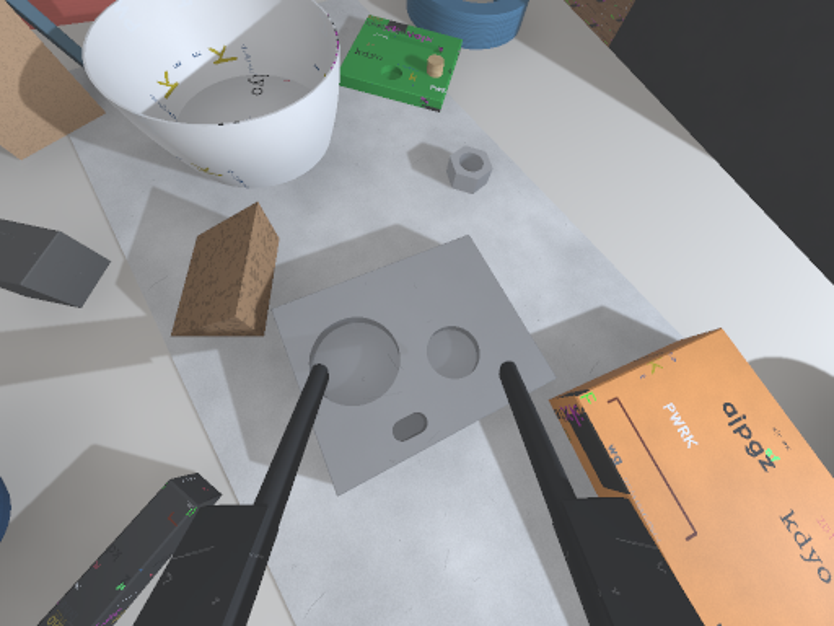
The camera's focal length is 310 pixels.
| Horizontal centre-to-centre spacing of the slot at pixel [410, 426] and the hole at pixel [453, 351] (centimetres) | 4 |
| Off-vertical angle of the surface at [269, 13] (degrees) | 11 |
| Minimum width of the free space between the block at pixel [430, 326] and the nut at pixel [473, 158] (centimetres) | 5 |
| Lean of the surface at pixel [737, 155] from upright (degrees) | 0 |
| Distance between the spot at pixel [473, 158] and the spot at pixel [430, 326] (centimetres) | 13 |
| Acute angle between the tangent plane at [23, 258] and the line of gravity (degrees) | 90 |
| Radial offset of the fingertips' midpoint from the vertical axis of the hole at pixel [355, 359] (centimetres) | 3 |
